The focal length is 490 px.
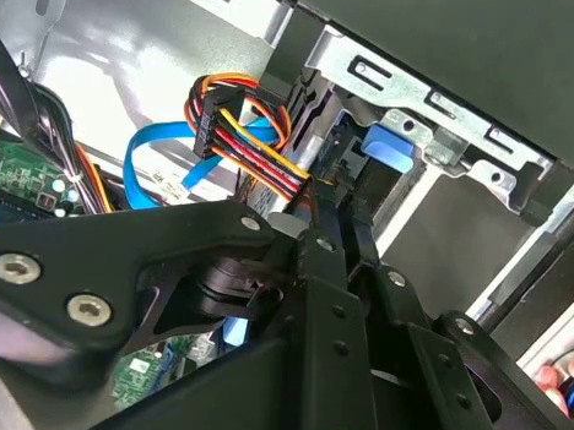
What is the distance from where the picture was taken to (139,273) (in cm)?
8.4

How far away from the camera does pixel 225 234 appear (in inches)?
4.26

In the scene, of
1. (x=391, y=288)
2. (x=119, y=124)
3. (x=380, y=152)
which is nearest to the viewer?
(x=391, y=288)

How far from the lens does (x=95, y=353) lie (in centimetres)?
6.8

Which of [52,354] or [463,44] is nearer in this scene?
[52,354]

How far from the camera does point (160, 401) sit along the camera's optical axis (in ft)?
0.22

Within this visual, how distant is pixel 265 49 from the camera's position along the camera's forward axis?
29.4 centimetres

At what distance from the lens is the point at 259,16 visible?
129mm

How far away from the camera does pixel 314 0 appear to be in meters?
0.12

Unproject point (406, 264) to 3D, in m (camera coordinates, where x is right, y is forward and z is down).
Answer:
(0.069, 0.277, 0.028)

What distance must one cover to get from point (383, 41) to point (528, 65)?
0.133 ft

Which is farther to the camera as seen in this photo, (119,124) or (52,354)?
(119,124)

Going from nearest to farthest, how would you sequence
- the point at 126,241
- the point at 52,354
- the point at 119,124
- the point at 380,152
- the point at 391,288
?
the point at 52,354 < the point at 126,241 < the point at 391,288 < the point at 380,152 < the point at 119,124

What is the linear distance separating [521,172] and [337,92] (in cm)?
6.9

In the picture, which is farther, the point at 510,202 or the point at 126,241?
the point at 510,202

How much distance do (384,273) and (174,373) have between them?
10.08 inches

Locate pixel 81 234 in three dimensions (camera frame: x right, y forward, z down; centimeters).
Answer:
(-3.6, 8.5, 0.3)

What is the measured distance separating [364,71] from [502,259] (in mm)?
88

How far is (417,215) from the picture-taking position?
0.29 meters

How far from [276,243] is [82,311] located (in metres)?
0.06

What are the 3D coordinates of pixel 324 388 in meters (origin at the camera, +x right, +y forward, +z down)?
(0.006, 0.073, 0.027)

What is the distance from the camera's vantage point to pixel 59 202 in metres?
0.31

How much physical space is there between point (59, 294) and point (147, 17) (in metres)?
0.25
